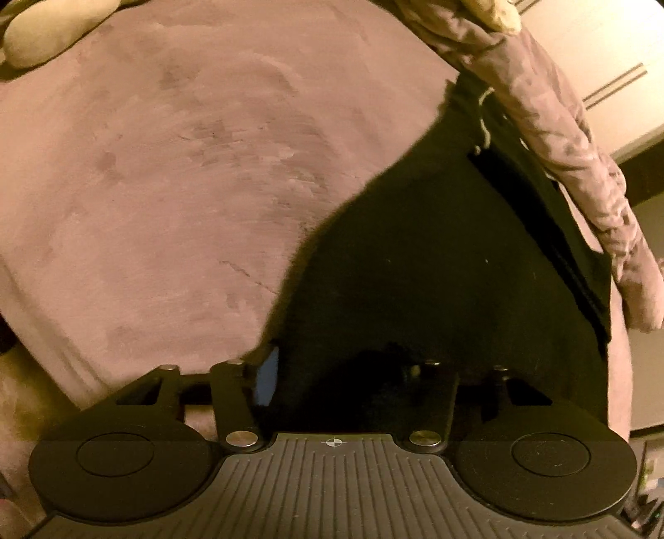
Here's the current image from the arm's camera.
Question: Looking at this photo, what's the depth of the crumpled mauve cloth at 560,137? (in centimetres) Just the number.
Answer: 52.7

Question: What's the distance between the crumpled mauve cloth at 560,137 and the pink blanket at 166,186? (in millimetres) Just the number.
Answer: 772

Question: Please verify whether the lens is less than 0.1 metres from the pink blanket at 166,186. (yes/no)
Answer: no

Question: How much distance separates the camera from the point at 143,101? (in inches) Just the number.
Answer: 5.8

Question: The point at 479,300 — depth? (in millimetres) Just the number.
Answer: 217

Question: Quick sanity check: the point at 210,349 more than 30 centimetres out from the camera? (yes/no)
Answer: no

